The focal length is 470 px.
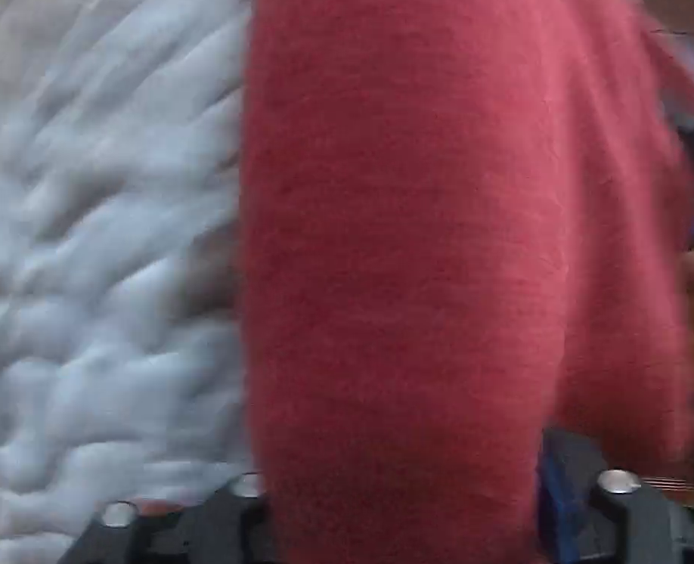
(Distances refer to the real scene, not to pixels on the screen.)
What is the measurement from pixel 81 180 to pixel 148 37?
48 mm

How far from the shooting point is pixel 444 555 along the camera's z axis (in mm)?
71

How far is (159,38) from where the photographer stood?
123mm

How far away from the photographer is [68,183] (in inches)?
4.55

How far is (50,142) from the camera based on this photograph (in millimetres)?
111

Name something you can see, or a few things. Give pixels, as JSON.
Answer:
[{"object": "pale quilted bedspread", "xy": [40, 231]}, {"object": "red knit garment", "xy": [433, 246]}]

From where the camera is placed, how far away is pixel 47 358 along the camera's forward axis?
0.363 feet

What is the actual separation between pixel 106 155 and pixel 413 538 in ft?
0.41

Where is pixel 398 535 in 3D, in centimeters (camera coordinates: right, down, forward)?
(0.7, 4.4, 7.2)

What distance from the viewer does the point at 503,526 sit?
73 millimetres

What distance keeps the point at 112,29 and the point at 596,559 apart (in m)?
0.18

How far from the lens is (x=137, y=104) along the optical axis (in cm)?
12.4

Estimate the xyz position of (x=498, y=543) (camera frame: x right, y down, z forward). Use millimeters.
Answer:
(26, 49, 72)

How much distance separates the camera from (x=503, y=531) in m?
0.07
